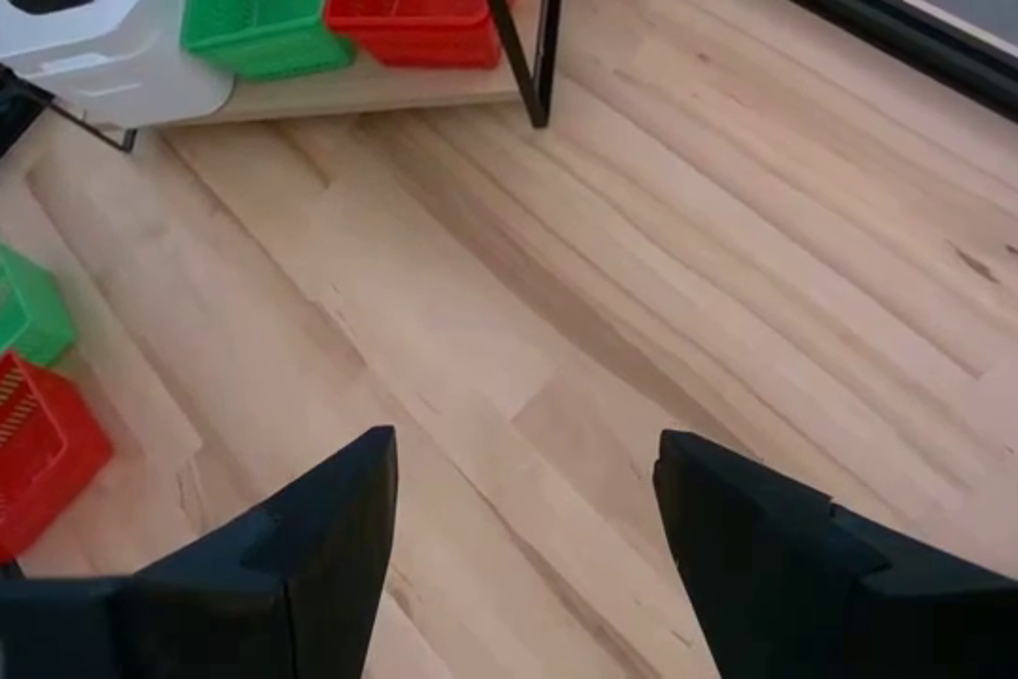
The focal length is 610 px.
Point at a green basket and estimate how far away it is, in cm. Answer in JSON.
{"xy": [264, 38], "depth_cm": 41.0}
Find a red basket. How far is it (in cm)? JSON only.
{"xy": [17, 449], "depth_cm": 52.4}
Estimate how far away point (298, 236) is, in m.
0.491
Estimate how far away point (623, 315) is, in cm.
40.0
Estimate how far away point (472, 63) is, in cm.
42.5
